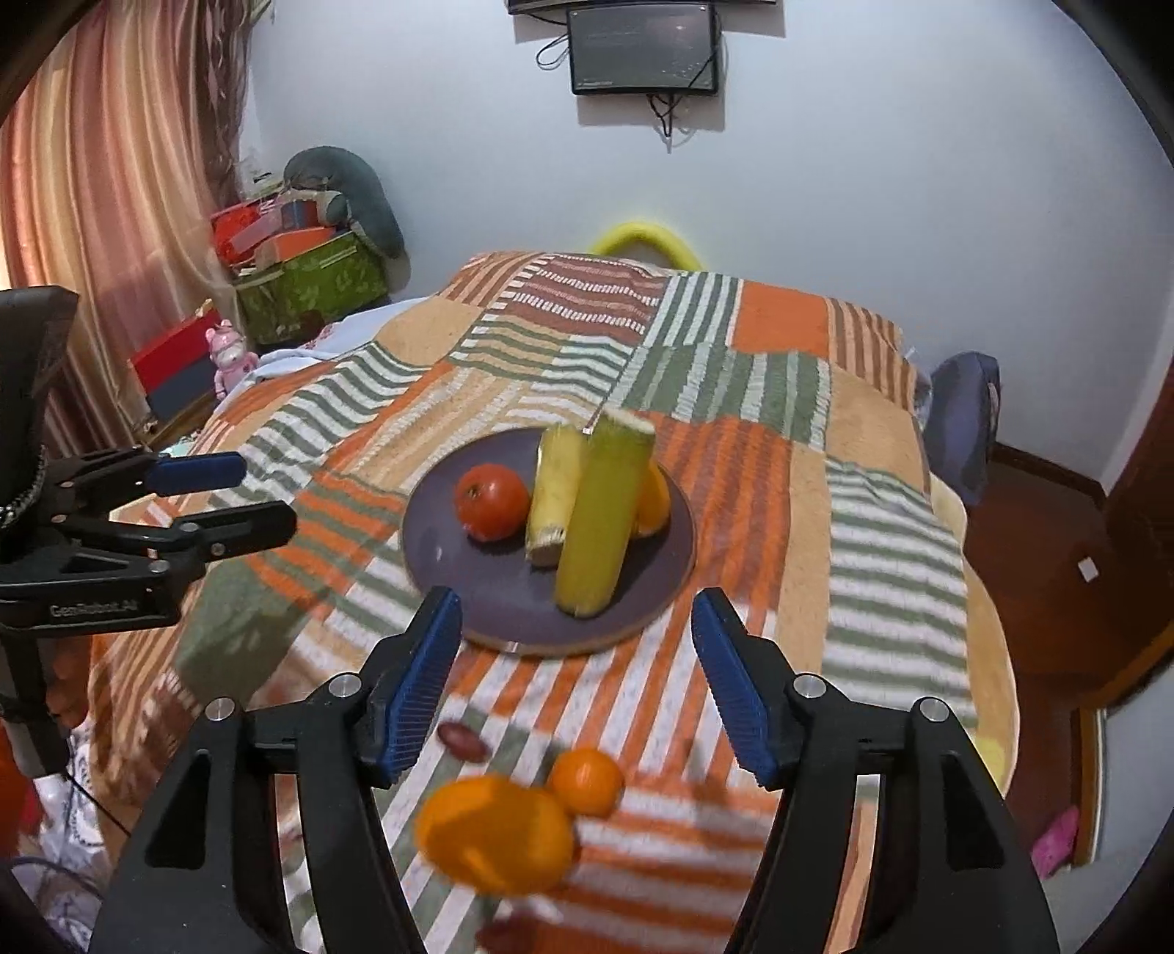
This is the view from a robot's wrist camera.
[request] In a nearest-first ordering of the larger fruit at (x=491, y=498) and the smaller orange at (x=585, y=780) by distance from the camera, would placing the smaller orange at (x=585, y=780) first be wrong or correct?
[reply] correct
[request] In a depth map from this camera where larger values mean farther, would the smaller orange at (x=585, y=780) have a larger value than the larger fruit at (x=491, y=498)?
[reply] no
